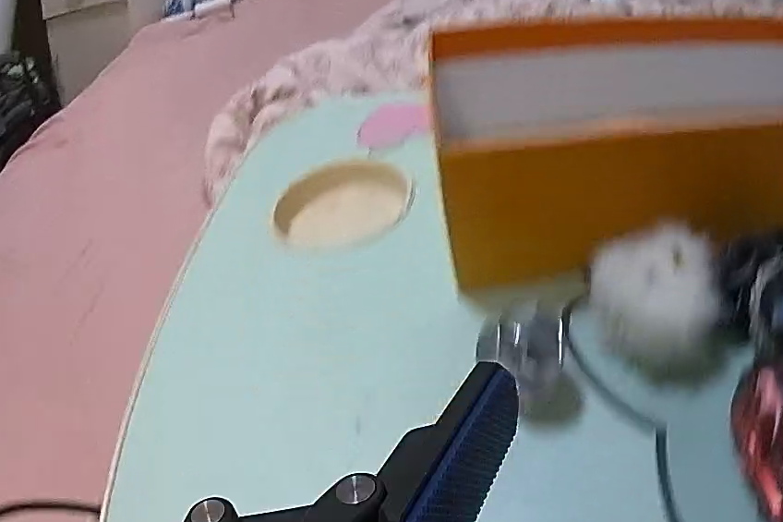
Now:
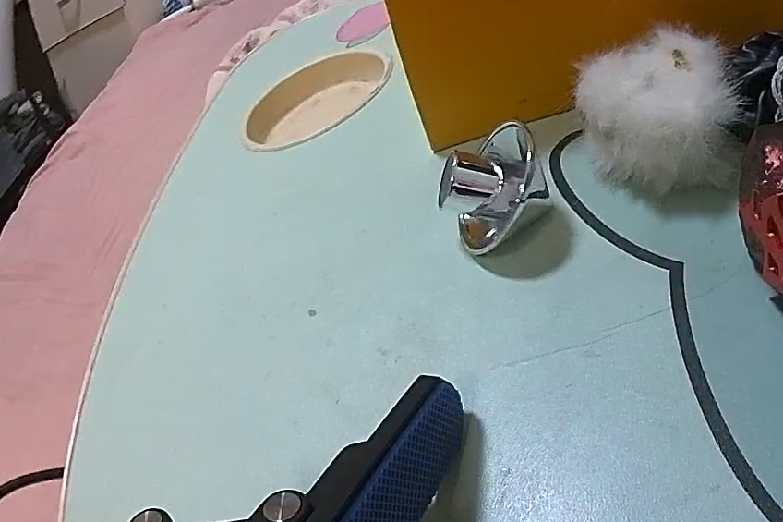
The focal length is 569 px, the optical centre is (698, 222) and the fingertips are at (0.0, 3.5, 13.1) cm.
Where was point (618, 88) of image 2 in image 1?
[626, 278]
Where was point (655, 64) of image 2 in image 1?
[657, 257]
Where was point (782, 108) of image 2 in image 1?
[758, 323]
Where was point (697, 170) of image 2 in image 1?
[683, 355]
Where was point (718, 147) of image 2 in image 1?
[701, 341]
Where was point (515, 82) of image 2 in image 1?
[536, 246]
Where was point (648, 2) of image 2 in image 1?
[654, 190]
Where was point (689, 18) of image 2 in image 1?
[687, 211]
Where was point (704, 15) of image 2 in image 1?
[698, 204]
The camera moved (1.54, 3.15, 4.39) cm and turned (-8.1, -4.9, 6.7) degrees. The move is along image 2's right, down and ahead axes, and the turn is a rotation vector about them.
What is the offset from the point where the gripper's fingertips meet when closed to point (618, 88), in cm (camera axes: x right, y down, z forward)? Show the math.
Same point in image 1: (626, 278)
Lens distortion: small
With the camera's turn undone = (626, 278) rotated by (8.1, 4.9, -6.7) degrees = (677, 202)
Shift in y = 202 − 88 = 114 px
Pixels from centre = 202 − 222 = -20 px
Depth = (focal length × move down − pixels from centre × move ahead) ÷ shift = (569 × 3.15 − (-20) × 4.39) ÷ 114 = (1792.35 − (-87.8)) ÷ 114 = 1880.15 ÷ 114 = 16.5 cm
Right of the camera = (x − centre x) × depth ÷ focal length = (618 − 698) × 16.5 ÷ 569 = -2.3 cm
Down from the camera = (y − centre y) × depth ÷ focal length = (88 − 222) × 16.5 ÷ 569 = -3.9 cm
Offset = (right, down, depth) − fingertips = (-2.3, -3.9, 16.5) − (0.0, 3.5, 13.1) = (-2.3, -7.4, 3.4) cm
Between the fingers? no
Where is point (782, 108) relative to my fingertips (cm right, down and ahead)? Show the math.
Same point in image 1: (758, 323)
Lens distortion: small
With the camera's turn undone = (758, 323) rotated by (8.1, 4.9, -6.7) degrees = (813, 232)
Shift in y = 232 − 108 = 124 px
Pixels from centre = 232 − 222 = 10 px
Depth = (focal length × move down − pixels from centre × move ahead) ÷ shift = (569 × 3.15 − 10 × 4.39) ÷ 124 = (1792.35 − 43.9) ÷ 124 = 1748.45 ÷ 124 = 14.1 cm
Right of the camera = (x − centre x) × depth ÷ focal length = (782 − 698) × 14.1 ÷ 569 = 2.1 cm
Down from the camera = (y − centre y) × depth ÷ focal length = (108 − 222) × 14.1 ÷ 569 = -2.8 cm
Offset = (right, down, depth) − fingertips = (2.1, -2.8, 14.1) − (0.0, 3.5, 13.1) = (2.1, -6.3, 1.0) cm
Between the fingers? no
